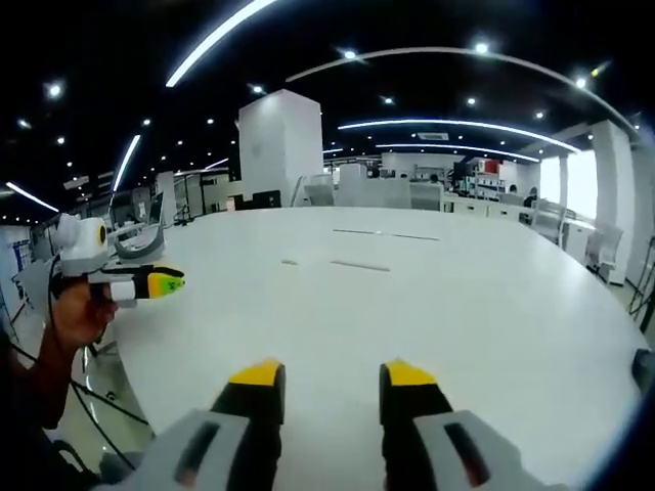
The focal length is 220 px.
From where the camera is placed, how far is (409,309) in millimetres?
223

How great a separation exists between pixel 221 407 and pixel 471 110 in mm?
5441

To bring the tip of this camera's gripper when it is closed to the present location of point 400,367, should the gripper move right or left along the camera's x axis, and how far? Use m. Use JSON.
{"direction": "right", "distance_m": 0.024}

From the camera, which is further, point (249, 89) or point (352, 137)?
point (352, 137)

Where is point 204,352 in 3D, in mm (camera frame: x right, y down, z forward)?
(-120, 89, 167)

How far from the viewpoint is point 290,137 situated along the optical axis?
9.185 ft

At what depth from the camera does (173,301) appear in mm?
259

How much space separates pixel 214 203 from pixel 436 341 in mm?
6608

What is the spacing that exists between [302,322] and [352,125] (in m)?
5.759

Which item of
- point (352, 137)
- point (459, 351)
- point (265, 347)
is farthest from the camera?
point (352, 137)

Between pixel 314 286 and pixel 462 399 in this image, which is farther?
pixel 314 286

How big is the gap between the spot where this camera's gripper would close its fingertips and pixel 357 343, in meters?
0.059

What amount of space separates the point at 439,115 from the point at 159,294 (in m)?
5.654

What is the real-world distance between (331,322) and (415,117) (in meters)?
5.509

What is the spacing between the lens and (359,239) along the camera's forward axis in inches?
19.99

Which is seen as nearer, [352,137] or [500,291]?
[500,291]

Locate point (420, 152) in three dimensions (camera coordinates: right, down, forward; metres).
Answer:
(2.558, -3.036, 5.198)

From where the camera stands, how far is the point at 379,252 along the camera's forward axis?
0.417m

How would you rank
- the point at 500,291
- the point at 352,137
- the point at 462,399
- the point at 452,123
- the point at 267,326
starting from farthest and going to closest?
the point at 352,137
the point at 452,123
the point at 500,291
the point at 267,326
the point at 462,399

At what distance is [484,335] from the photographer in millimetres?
162

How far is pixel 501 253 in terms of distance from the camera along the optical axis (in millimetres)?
369

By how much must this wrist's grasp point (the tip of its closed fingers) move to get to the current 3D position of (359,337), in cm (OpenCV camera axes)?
(1.6, 1.6, 6.2)

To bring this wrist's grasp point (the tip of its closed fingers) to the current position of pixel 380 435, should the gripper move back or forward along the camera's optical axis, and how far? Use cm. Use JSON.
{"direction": "back", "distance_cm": 3.2}

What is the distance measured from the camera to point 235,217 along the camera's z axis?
118.0cm

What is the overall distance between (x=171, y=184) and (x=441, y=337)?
711.4cm

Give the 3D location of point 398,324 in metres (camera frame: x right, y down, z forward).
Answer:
(0.068, 0.065, 0.200)

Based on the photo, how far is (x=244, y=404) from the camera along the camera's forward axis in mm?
65
